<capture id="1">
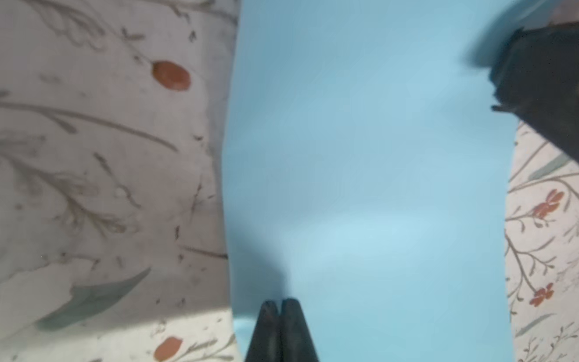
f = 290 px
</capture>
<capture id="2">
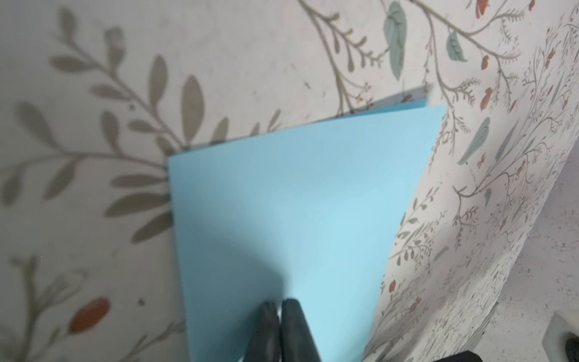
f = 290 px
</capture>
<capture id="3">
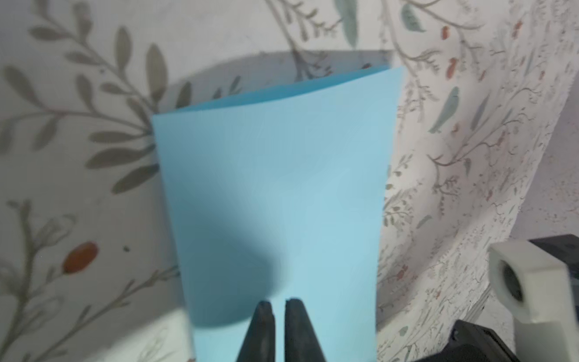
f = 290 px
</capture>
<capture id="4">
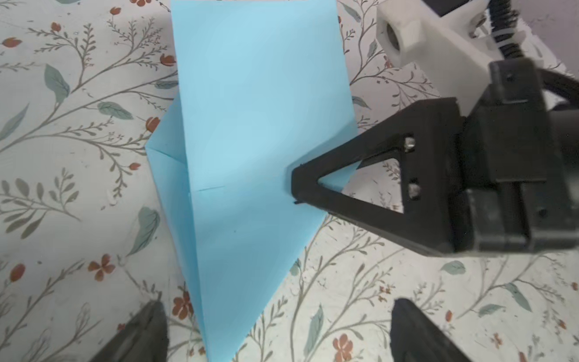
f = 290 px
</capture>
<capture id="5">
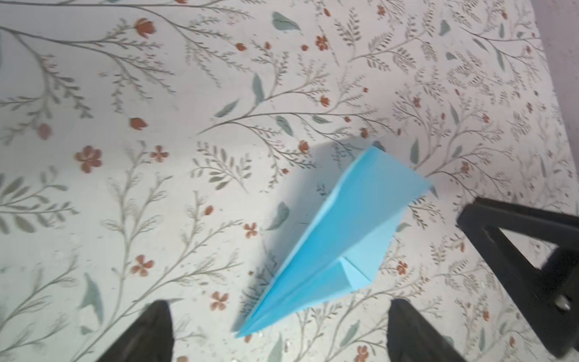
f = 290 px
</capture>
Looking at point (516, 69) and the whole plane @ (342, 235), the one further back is point (516, 69).
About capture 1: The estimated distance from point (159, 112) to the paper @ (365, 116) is 5.1 centimetres.
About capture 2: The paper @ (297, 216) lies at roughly 8.9 centimetres from the camera.
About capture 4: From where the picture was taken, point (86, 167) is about 17.9 centimetres away.
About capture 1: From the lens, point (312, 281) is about 10.5 centimetres away.
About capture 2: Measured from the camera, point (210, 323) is 8.4 centimetres away.
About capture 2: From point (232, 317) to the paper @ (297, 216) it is 3.3 centimetres.
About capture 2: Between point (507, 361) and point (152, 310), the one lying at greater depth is point (507, 361).
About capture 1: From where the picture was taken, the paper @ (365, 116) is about 7.7 centimetres away.
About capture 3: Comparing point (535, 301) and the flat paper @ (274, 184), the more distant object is point (535, 301).
